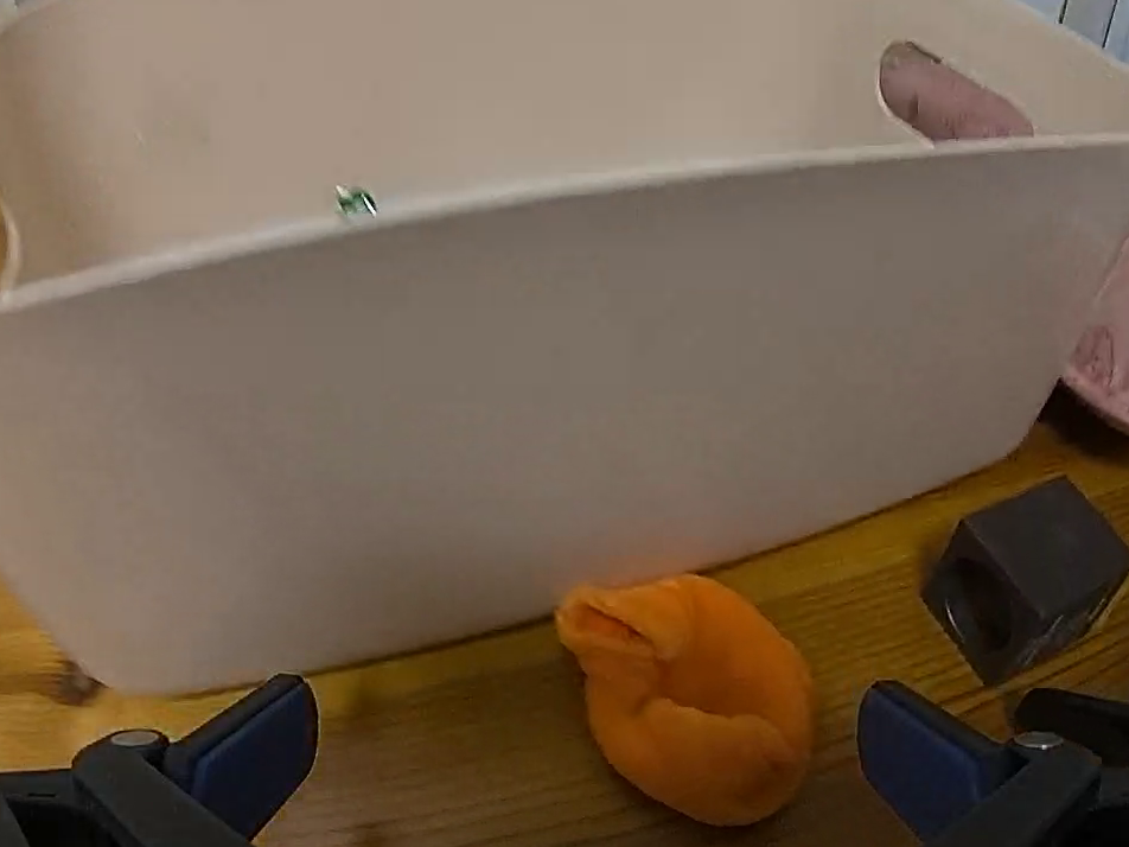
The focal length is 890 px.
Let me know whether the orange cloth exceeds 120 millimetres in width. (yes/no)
No
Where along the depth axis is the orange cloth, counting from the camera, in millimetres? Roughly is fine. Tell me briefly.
Relative to the camera, the orange cloth sits at a depth of 180 millimetres.
